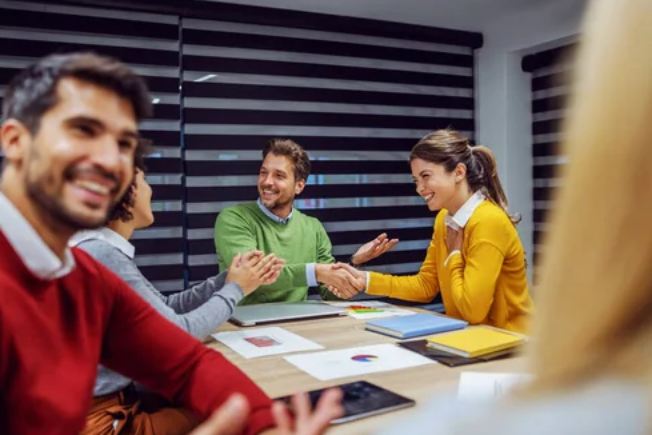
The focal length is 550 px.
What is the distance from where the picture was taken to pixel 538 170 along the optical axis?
14.4 ft

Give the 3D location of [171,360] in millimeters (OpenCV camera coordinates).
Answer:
(-370, 342, 1285)

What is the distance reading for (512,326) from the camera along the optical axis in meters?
2.45

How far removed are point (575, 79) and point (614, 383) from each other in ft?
0.96

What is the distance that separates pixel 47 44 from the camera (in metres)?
3.13

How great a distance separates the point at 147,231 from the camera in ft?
11.1

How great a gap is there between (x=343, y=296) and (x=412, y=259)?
4.87 ft

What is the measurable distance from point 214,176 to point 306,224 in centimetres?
71

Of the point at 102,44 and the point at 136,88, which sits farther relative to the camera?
the point at 102,44

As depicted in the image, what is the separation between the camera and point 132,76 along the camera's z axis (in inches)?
40.8

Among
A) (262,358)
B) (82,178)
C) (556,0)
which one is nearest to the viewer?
(82,178)

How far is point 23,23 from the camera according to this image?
3.05m

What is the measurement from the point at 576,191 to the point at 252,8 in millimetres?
3371

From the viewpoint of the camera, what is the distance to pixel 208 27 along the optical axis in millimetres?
3515

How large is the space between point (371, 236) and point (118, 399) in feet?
8.83

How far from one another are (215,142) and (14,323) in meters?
2.77

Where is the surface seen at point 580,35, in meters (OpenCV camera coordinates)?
(0.26, -0.19, 0.57)

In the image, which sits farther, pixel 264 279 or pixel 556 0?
pixel 556 0

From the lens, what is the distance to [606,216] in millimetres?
478

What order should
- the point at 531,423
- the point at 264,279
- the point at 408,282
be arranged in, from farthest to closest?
the point at 408,282 → the point at 264,279 → the point at 531,423

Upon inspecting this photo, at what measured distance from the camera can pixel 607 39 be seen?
0.51m

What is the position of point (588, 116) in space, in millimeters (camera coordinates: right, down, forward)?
(235, -90, 500)
